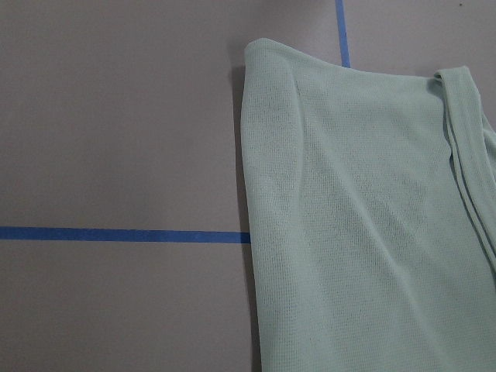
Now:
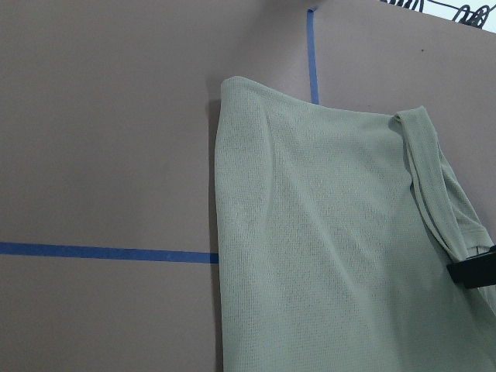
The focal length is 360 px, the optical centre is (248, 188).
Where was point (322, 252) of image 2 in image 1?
[360, 228]
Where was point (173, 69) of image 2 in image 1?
[192, 33]
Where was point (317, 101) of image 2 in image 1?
[348, 65]
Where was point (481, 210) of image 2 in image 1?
out of view
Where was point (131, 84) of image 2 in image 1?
[147, 52]
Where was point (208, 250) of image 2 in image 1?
[238, 229]
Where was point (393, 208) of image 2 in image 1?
[434, 178]
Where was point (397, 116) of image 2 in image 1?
[437, 75]
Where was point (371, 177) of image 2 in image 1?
[410, 146]
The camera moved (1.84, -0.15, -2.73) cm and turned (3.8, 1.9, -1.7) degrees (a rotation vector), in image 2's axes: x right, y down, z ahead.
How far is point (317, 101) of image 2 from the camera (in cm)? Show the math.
Same point in image 1: (348, 65)
Lens distortion: small
Without the rotation = (348, 65) rotated by (-3.8, -1.9, 1.7) degrees = (337, 95)
Shift in x = 337 - 317 = 20 px
Pixels from centre = 337 - 248 = 89 px
Depth = (focal length · move right - pixels from centre · move ahead) / shift = (360 · 1.84 - 89 · (-2.73)) / 20 = (662.4 - (-242.97)) / 20 = 905.37 / 20 = 45.3 cm
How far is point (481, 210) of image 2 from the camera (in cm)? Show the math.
Same point in image 1: out of view, so can't triangulate
Estimated depth ≈ 46.7 cm
